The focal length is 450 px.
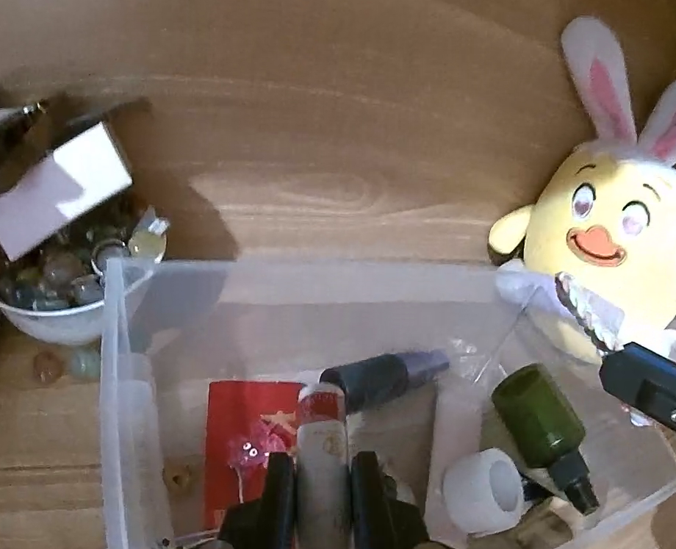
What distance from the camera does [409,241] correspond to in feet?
1.236

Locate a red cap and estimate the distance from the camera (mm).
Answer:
(323, 405), 133 mm

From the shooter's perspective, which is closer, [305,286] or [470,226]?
[305,286]

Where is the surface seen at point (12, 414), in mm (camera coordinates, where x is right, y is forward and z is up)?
(-168, 180, -64)

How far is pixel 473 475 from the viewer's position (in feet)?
0.599

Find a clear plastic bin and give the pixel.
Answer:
(120, 393)

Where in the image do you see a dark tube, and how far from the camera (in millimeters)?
(385, 375), 235 millimeters

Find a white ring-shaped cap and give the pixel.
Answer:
[480, 492]

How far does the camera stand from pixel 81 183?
0.181 metres

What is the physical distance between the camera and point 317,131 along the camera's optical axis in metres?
0.290

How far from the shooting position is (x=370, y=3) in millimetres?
244

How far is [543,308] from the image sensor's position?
0.282m

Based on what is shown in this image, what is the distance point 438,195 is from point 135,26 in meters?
0.254

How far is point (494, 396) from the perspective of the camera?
0.256 metres

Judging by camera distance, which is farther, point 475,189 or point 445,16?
point 475,189

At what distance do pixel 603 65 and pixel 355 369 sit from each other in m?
0.300

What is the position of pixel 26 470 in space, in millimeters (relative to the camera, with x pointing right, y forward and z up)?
(-147, 160, -85)

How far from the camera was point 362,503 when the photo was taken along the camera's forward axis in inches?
3.52

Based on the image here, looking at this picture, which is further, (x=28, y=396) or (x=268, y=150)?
(x=268, y=150)

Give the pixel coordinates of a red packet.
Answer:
[245, 415]

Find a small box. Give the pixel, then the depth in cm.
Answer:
[58, 187], 17.6 cm

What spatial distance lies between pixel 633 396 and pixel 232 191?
0.849ft

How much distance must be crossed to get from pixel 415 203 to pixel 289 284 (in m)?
0.179
